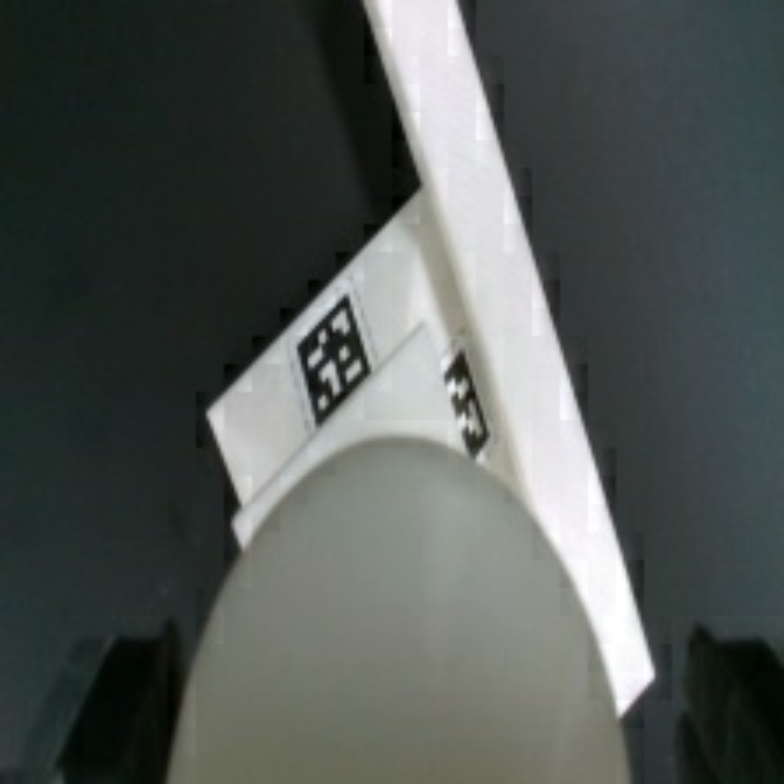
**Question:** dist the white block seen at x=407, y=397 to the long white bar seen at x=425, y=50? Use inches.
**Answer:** 2.4

